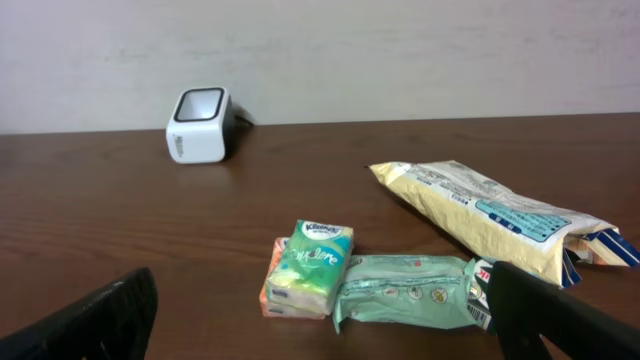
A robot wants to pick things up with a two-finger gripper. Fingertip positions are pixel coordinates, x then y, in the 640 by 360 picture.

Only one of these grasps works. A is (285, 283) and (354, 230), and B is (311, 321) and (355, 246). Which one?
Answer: B

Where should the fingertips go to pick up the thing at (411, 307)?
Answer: [[376, 326], [379, 252]]

